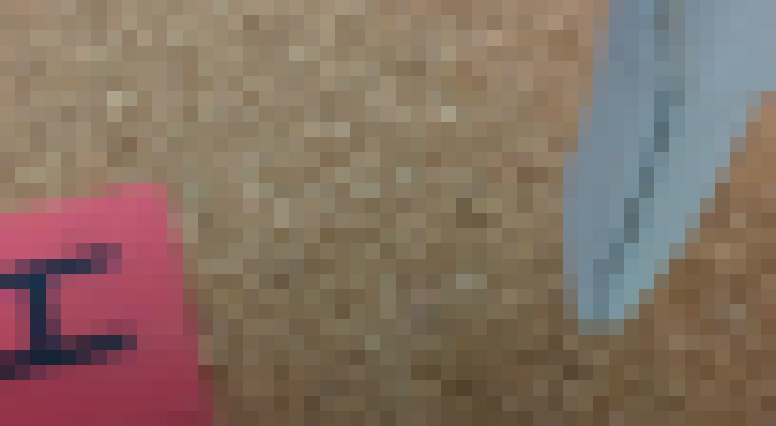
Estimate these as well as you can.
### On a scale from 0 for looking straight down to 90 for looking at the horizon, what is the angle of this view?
approx. 33 degrees

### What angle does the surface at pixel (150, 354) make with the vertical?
approx. 86 degrees

